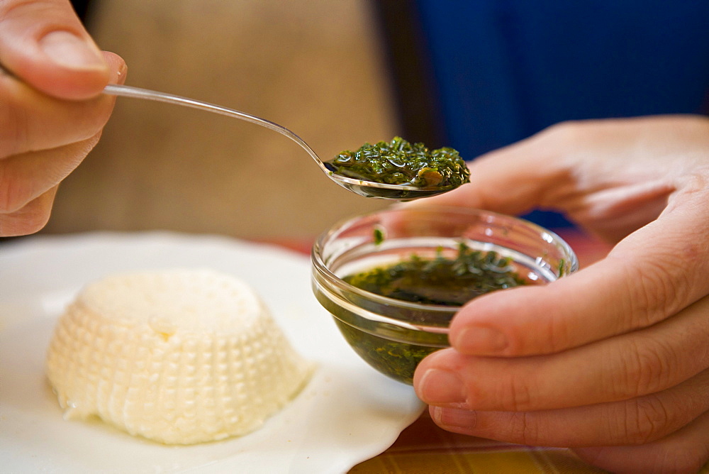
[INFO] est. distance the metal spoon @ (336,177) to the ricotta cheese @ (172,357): 0.068 meters
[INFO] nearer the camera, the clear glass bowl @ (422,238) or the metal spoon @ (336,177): the metal spoon
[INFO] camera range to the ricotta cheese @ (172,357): 0.238 meters
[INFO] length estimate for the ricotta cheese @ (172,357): 0.075 meters
